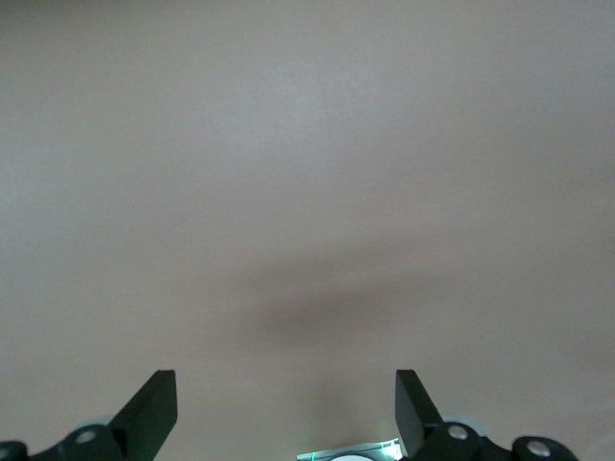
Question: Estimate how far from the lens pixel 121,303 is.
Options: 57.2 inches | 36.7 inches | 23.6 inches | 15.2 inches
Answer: 23.6 inches

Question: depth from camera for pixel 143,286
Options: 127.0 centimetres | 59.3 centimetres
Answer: 59.3 centimetres

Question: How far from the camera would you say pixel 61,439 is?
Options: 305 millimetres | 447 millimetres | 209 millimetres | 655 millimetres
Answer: 655 millimetres

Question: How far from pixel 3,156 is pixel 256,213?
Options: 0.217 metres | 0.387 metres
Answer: 0.387 metres

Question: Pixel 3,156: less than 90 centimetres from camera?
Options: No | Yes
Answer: Yes

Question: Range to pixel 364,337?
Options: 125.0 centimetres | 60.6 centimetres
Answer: 60.6 centimetres

